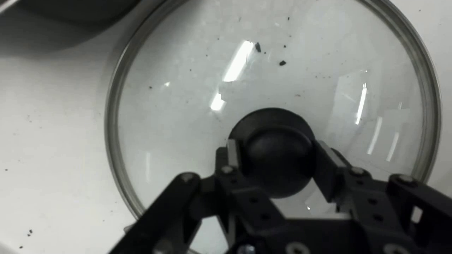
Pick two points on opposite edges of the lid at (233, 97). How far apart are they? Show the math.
Actual size ≈ 24.9 cm
Endpoints: (107, 113), (434, 74)
Apparent size = √((434 - 107)² + (113 - 74)²) = 329 px
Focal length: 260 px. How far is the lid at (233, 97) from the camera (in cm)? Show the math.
Depth = focal length × actual size / apparent size = 260 × 24.9 / 329 = 19.7 cm
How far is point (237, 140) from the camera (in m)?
0.168
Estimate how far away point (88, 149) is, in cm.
22.0
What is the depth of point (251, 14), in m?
0.191
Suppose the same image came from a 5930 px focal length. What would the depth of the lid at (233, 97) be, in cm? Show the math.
Depth = focal length × actual size / apparent size = 5930 × 24.9 / 329 = 448.8 cm
